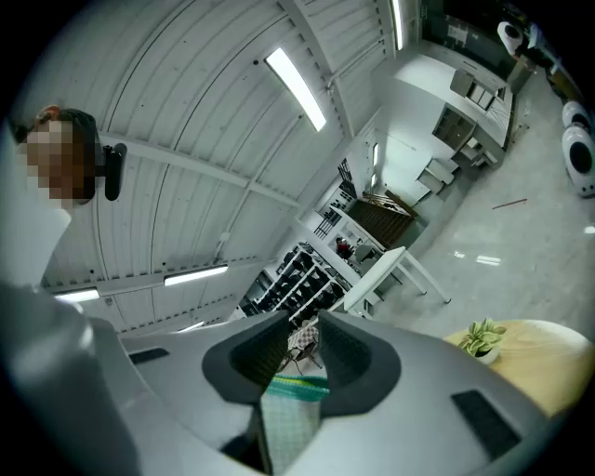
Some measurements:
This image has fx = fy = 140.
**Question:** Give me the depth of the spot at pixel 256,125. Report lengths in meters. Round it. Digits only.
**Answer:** 1.5

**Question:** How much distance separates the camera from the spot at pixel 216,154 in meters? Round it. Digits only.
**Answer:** 1.4

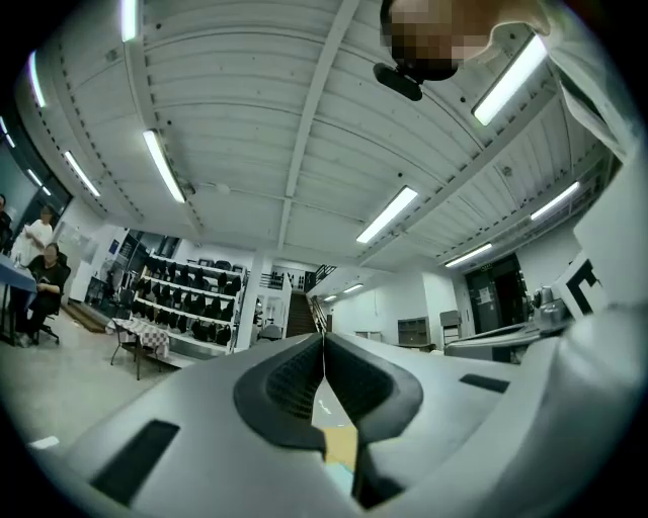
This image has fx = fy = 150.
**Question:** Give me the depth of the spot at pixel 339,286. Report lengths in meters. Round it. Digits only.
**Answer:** 6.1

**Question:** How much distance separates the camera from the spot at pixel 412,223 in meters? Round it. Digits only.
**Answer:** 2.5

